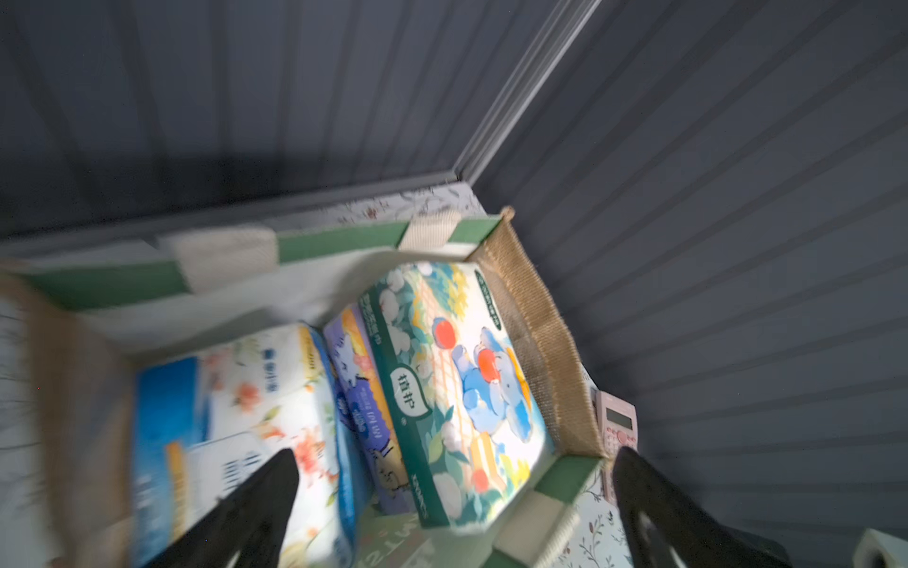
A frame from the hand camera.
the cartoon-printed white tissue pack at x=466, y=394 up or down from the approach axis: down
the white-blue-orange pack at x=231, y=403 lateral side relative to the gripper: left
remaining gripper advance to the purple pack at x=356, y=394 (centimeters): 10
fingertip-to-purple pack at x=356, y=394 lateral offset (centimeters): 7 to the left
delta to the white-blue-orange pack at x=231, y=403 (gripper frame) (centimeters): 11 to the left, 4 down and 6 forward
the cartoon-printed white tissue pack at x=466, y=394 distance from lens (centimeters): 19
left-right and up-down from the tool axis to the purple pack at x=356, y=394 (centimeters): 7 to the left and 7 down
